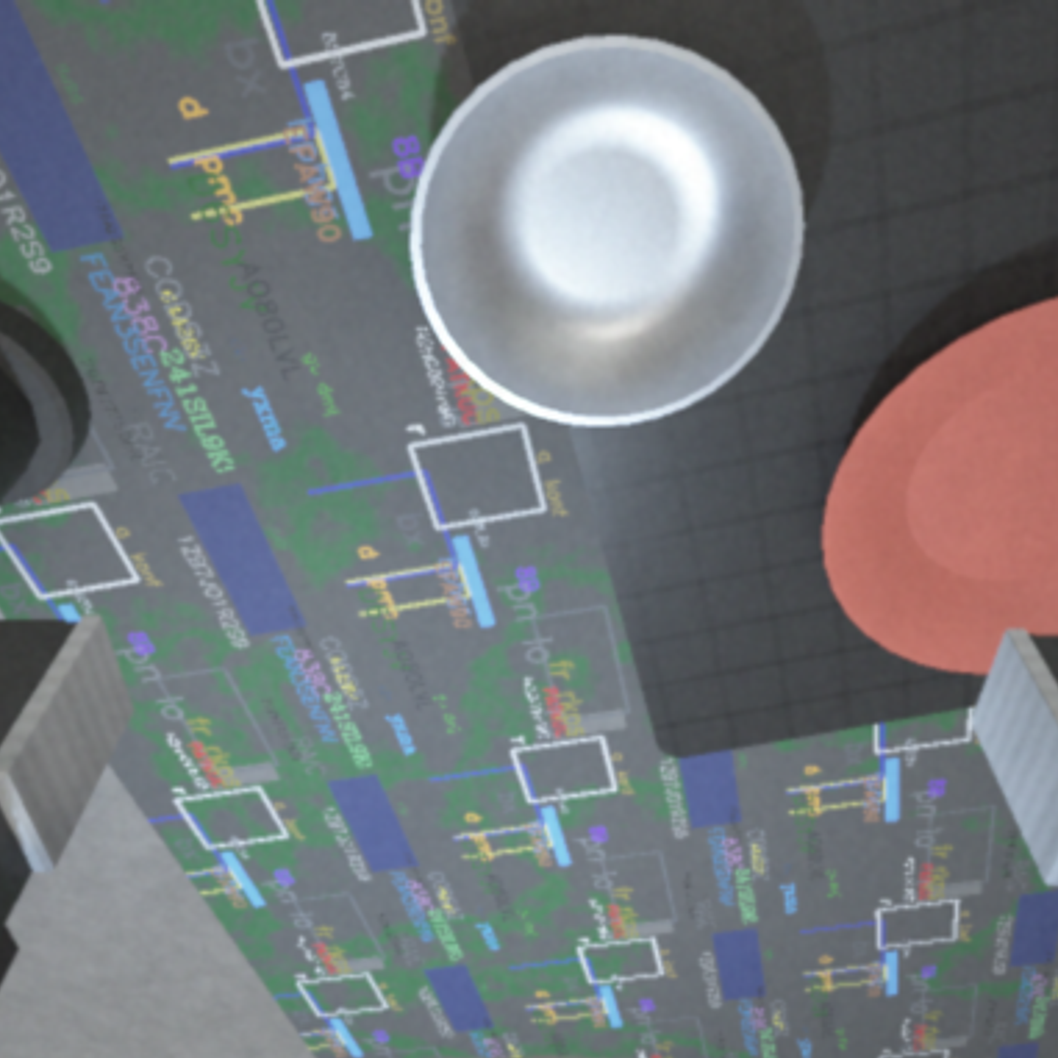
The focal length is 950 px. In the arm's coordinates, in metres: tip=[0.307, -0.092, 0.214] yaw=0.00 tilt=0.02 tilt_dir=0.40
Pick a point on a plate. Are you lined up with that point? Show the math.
Plate: at (1056, 479)
Spot straight below the gripper: (547, 107)
Offset right in the picture ≈ 0.227 m
Offset up in the picture ≈ -0.153 m
Picture right, in the arm's axes = (cos(yaw), sin(yaw)) = (cos(0.00), sin(0.00)) = (1.000, 0.000)
Picture up, in the arm's axes = (-sin(yaw), cos(yaw)) = (0.000, 1.000)
Move = offset right × picture right + offset up × picture up = 0.227 × (1.000, 0.000) + (-0.153) × (0.000, 1.000) = (0.227, -0.153) m
Goal = tip + move = (0.307, -0.092) + (0.227, -0.153) = (0.534, -0.245) m
Distance to move = √(0.227² + (-0.153)²) = 0.274 m
Lined up (within 0.02 m)? 0.274 ≥ 0.02, so no
